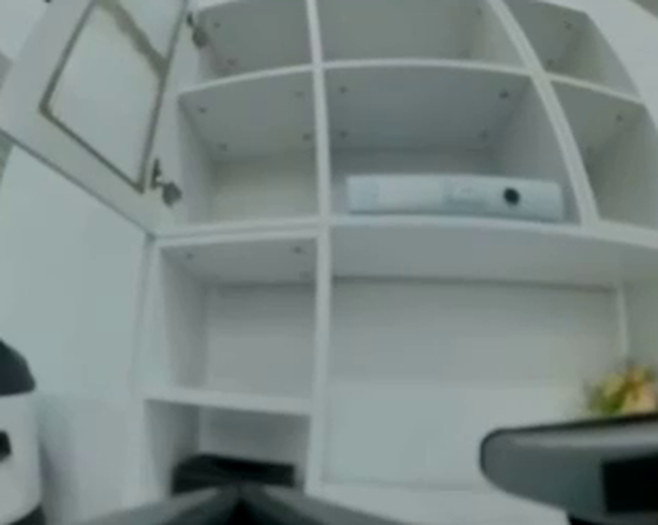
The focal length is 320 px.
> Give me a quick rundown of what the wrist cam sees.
The view is mostly a white shelving unit with several compartments, most of them empty, and an open door at the upper left. A pale, long object with a dark round spot lies on one shelf, and a dark object sits in a lower-left compartment. There's a bit of yellow-green plant or flowers at the right, a white and black object at the left edge, and dark gripper parts along the bottom.
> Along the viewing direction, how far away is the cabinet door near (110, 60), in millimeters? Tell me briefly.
Close to 371 mm.
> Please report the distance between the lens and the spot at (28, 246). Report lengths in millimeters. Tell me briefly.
767 mm, roughly.
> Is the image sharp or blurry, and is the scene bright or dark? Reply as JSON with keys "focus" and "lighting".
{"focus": "blurry", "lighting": "bright"}
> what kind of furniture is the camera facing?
A white cabinet with open shelves
